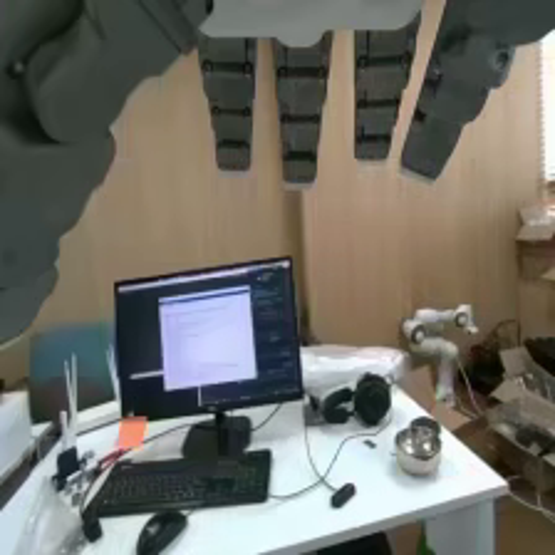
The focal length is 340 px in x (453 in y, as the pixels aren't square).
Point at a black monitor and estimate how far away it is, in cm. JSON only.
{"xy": [216, 343], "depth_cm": 102.0}
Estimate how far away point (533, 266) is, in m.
2.879
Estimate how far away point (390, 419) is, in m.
1.032
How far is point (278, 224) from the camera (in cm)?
275.8
